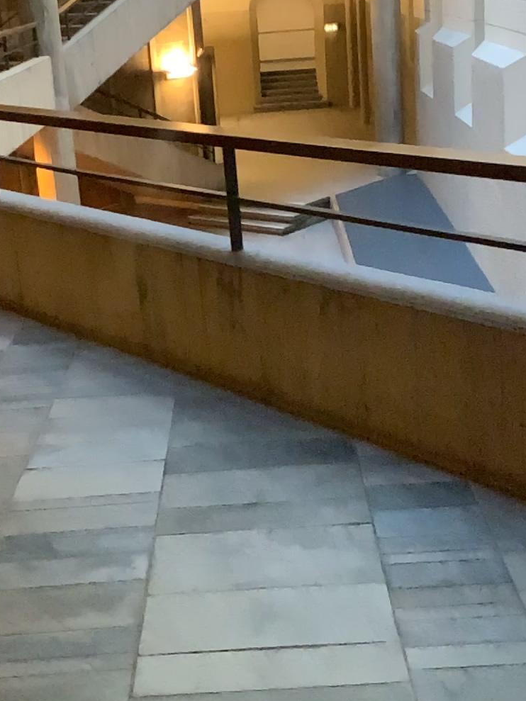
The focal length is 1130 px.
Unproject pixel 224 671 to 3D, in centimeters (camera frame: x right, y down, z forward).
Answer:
(-8, 70, 253)

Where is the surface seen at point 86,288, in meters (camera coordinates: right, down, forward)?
(-0.75, -0.26, 4.77)

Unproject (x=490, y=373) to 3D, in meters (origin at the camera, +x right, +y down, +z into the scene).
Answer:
(0.65, 0.07, 3.25)

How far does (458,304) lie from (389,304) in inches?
10.2

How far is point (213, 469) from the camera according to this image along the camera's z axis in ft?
11.5

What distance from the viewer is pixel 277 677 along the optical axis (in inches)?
98.4

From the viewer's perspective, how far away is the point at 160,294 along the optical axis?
440 cm

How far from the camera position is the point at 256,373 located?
4.04 meters

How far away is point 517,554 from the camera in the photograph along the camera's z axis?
2.92 meters

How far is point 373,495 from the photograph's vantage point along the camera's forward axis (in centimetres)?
329

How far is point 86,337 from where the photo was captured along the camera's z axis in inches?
189

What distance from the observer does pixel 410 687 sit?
7.98ft

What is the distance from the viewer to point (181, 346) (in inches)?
171
